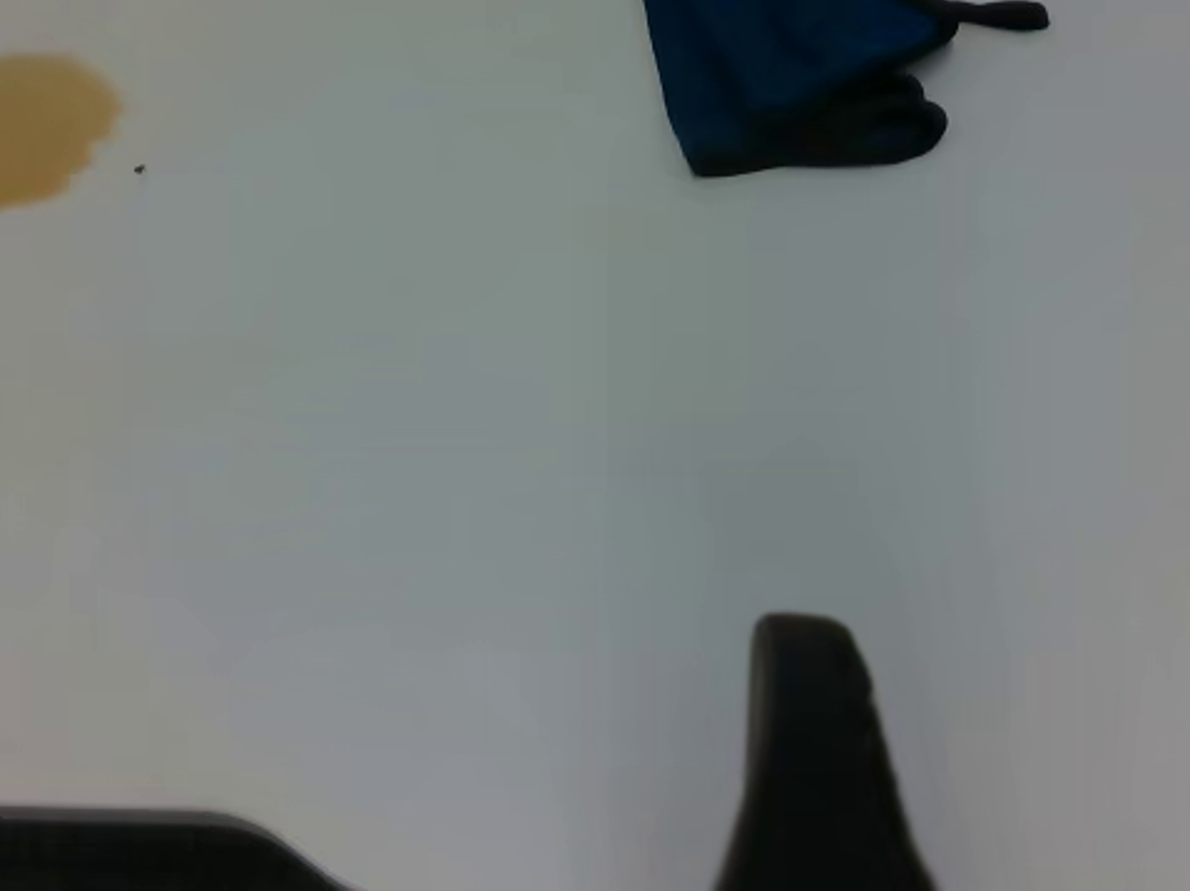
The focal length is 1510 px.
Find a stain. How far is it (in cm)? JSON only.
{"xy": [13, 133], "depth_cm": 61.1}
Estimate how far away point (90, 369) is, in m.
0.549
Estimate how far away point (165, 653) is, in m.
0.490
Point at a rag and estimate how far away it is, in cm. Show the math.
Pixel: (785, 70)
Opposite edges: (651, 40), (1046, 14)
Span in pixels = sqrt((1046 - 651)**2 + (40 - 14)**2) = 396 px
Physical span ~ 16.1 cm
Depth = focal length * physical span / span in pixels = 1510 * 16.1 / 396 = 61.4 cm
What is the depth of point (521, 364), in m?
0.543
